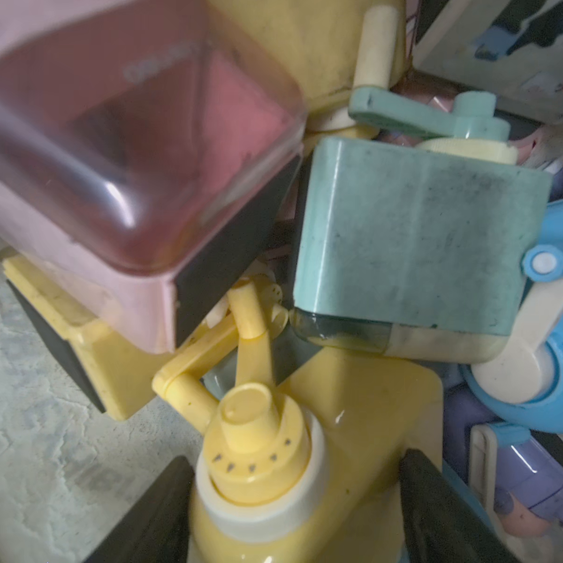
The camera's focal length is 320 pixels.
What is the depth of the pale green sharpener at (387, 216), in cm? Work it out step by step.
True size: about 8.4 cm
Edges: (304, 205), (537, 238)
Size in the image = sqrt((537 - 304)^2 + (238 - 205)^2) = 235 px
Depth = focal length * true size / size in the image = 320 * 8.4 / 235 = 11.4 cm
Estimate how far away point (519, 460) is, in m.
0.143
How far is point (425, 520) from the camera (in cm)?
7.4
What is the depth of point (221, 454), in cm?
7.1
